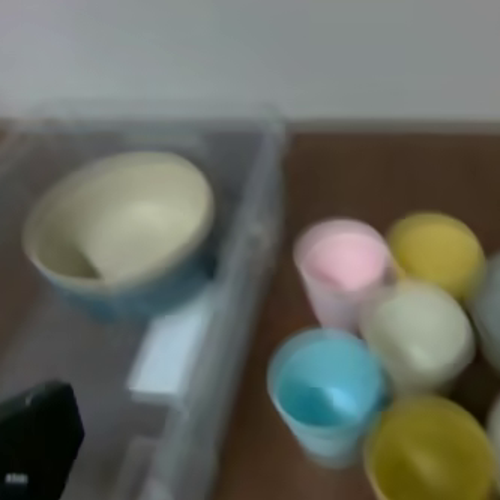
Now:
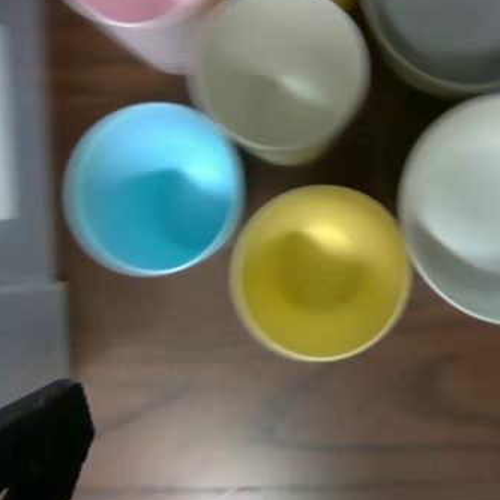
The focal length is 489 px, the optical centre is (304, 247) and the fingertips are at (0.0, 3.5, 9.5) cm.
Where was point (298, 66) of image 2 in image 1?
[422, 341]
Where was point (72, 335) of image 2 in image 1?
[214, 495]
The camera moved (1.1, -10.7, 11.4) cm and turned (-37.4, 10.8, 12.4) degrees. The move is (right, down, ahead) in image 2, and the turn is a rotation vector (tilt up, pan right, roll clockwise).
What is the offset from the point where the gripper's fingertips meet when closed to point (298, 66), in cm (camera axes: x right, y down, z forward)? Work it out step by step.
In image 1: (422, 341)
Lens distortion: small
Corrected for the turn = (422, 341) rotated by (37.4, -10.8, -12.4) degrees = (314, -14)
Parallax in y = -14 - 66 = -80 px
Pixels from centre = -14 - 247 = -261 px
Depth = (focal length · move down - pixels from centre · move ahead) / parallax = (489 · (-10.7) - (-261) · 11.4) / (-80) = (-5232.3 - (-2975.4)) / (-80) = -2256.9 / (-80) = 28.2 cm
Right of the camera = (x - centre x) · depth / focal length = (298 - 304) · 28.2 / 489 = -0.3 cm
Down from the camera = (y - centre y) · depth / focal length = (66 - 247) · 28.2 / 489 = -10.4 cm
From the fingertips = (right, down, depth) - fingertips = (-0.3, -10.4, 28.2) - (0.0, 3.5, 9.5) = (-0.3, -13.9, 18.7) cm
Would closing now pinch that exact spot? no
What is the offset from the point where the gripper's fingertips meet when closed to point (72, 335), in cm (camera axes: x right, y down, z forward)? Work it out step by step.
In image 1: (214, 495)
Lens distortion: small
Corrected for the turn = (214, 495) rotated by (37.4, -10.8, -12.4) degrees = (146, 183)
Parallax in y = 183 - 335 = -152 px
Pixels from centre = 183 - 247 = -64 px
Depth = (focal length · move down - pixels from centre · move ahead) / parallax = (489 · (-10.7) - (-64) · 11.4) / (-152) = (-5232.3 - (-729.6)) / (-152) = -4502.7 / (-152) = 29.6 cm
Right of the camera ≈ -14.2 cm
Down from the camera ≈ 5.4 cm
From the fingertips = (right, down, depth) - fingertips = (-14.2, 5.4, 29.6) - (0.0, 3.5, 9.5) = (-14.2, 1.9, 20.1) cm
Would closing now pinch that exact spot? no
